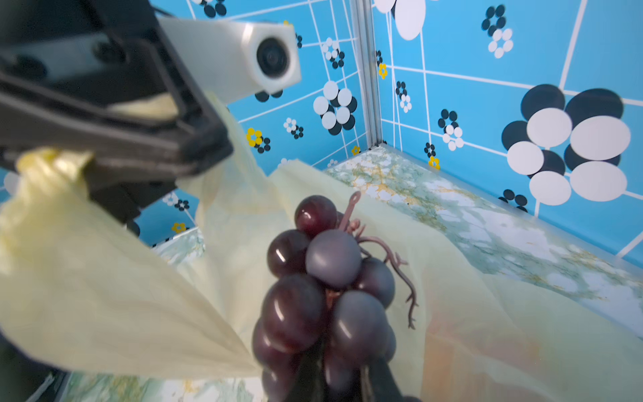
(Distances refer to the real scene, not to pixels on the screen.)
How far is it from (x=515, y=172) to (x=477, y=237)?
14.5 cm

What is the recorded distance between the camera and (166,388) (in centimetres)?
28.3

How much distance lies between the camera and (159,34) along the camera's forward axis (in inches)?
3.70

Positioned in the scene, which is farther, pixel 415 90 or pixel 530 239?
pixel 415 90

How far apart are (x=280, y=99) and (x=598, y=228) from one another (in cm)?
66.1

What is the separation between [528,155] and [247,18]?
0.614m

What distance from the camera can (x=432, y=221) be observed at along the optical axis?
1.340 feet

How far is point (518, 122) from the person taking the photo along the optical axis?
0.374m

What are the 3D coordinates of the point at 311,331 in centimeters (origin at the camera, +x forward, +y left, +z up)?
(6.1, 0.7, -3.5)

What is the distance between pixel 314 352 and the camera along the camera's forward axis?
6.9cm

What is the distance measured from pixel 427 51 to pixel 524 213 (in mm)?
356

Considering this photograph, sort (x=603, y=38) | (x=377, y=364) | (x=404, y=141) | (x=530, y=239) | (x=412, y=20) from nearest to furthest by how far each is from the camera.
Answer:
(x=377, y=364), (x=603, y=38), (x=530, y=239), (x=412, y=20), (x=404, y=141)

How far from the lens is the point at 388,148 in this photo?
680 millimetres

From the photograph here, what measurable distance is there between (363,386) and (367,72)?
0.701 m

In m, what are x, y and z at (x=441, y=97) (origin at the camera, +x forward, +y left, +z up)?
(0.490, -0.222, 0.199)

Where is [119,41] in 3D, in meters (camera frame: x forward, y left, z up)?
(0.085, 0.083, 0.055)

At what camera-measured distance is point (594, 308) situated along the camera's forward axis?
0.257 m

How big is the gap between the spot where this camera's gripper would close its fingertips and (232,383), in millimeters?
273

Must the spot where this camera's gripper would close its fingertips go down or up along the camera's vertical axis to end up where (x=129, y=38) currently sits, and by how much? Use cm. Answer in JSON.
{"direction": "up", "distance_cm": 10.7}

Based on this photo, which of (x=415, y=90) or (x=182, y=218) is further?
(x=182, y=218)

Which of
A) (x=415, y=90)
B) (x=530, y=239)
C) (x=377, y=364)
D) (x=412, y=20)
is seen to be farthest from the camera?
(x=415, y=90)

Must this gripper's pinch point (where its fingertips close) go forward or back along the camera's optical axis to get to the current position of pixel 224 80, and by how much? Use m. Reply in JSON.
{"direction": "forward", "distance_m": 0.042}

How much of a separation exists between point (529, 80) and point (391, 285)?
423 millimetres

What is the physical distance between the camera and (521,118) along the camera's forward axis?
0.368 metres

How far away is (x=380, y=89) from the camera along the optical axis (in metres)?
0.657

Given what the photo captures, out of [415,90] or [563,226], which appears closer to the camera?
[563,226]

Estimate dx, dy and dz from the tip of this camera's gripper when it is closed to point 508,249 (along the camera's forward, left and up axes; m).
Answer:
(0.241, -0.252, -0.025)
